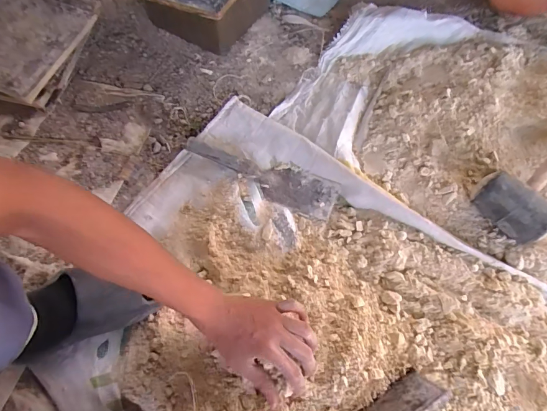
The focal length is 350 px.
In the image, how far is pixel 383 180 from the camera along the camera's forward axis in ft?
1.984

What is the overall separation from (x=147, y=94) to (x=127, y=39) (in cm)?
16.5

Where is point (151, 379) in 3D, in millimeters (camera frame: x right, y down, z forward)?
(-161, 223, 479)

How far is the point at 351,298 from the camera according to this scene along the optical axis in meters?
0.509

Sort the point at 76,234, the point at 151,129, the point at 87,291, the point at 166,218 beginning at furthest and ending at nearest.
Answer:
the point at 151,129 → the point at 166,218 → the point at 87,291 → the point at 76,234

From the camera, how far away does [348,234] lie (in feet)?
1.852

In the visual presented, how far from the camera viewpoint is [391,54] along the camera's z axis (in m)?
0.722

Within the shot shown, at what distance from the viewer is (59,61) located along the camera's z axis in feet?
2.155

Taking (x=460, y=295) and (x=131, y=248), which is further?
(x=460, y=295)

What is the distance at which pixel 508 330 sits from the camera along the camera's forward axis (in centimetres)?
50.7

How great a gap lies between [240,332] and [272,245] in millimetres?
161

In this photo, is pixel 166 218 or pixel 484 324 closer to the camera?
pixel 484 324

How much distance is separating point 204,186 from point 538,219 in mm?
486

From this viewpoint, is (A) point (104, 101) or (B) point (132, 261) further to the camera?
(A) point (104, 101)

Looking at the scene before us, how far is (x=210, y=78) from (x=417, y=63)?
0.416 m

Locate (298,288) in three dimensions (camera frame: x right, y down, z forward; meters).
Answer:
(0.032, 0.111, 0.507)

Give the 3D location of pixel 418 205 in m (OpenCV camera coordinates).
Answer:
(0.231, -0.004, 0.590)

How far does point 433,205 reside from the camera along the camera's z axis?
586 millimetres

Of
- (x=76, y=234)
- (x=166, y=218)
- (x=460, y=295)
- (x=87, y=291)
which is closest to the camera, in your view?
(x=76, y=234)

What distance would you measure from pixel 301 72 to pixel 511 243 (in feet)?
1.519

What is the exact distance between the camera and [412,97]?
2.121ft

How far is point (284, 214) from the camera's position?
1.906 ft

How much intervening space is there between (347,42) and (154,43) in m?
0.415
